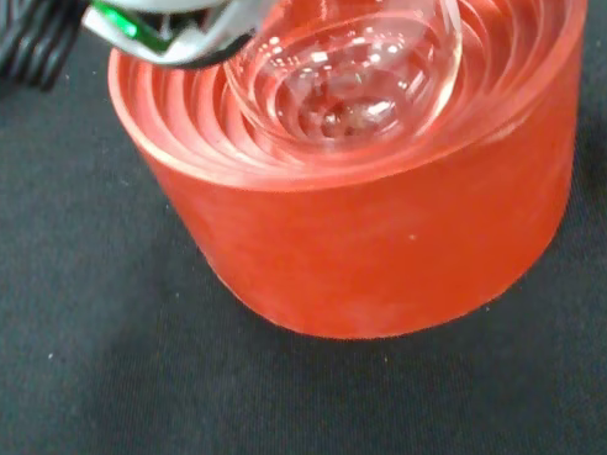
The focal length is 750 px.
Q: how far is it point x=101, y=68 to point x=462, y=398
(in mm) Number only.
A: 157
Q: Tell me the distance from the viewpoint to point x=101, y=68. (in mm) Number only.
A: 241
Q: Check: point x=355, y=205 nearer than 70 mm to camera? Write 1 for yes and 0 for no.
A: 0
